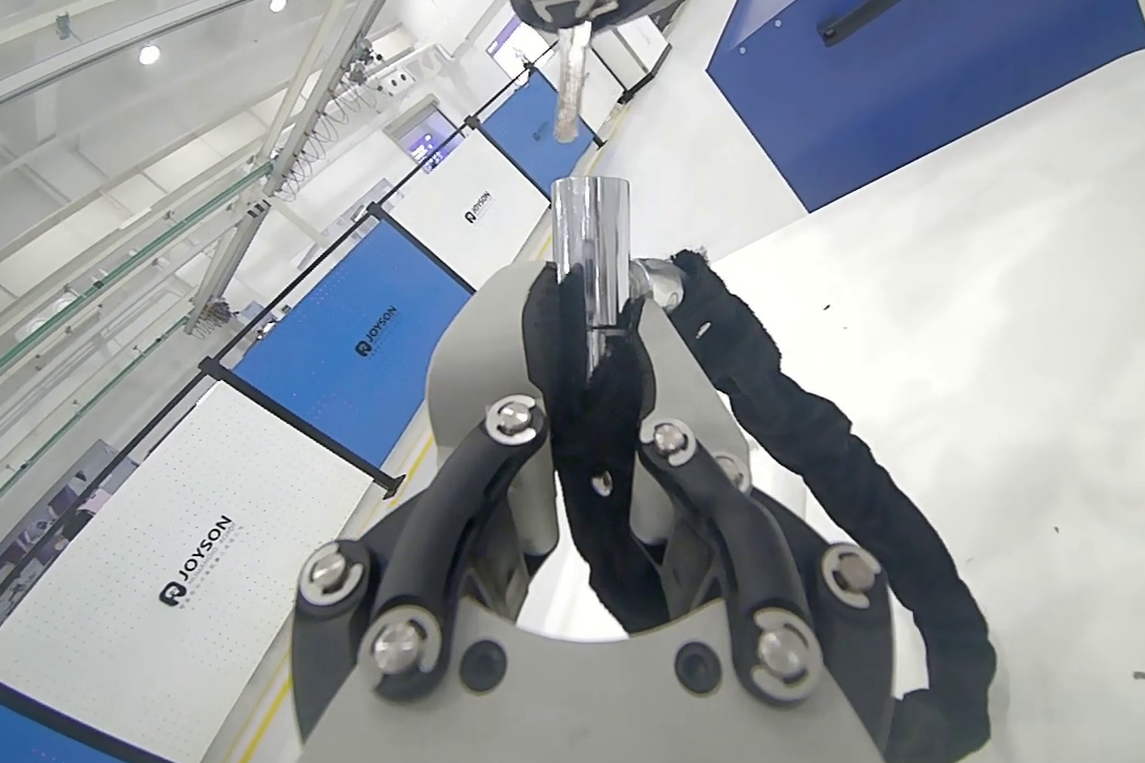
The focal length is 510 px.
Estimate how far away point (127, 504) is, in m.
2.027
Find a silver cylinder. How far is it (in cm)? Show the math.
Location: (591, 213)
Edge pixels: (591, 176), (591, 373)
Size in the image = 373 - 176 = 197 px
Real size ≈ 4.7 cm
Depth = focal length · real size / size in the image = 510 · 4.7 / 197 = 12.2 cm
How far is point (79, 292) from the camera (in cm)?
435.8
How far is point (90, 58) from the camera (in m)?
3.216
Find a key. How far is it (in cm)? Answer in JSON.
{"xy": [573, 40], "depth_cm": 13.9}
